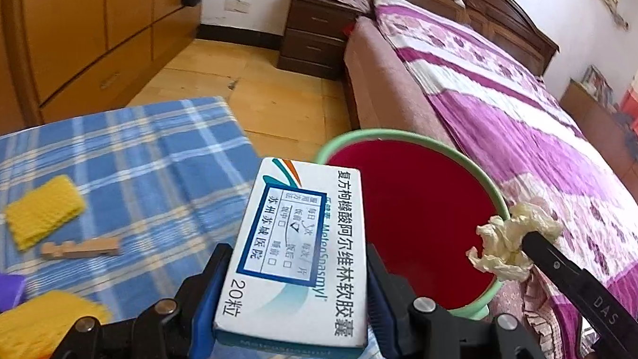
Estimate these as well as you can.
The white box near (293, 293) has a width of 0.047 meters.
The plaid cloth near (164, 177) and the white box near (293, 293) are 0.221 meters apart.
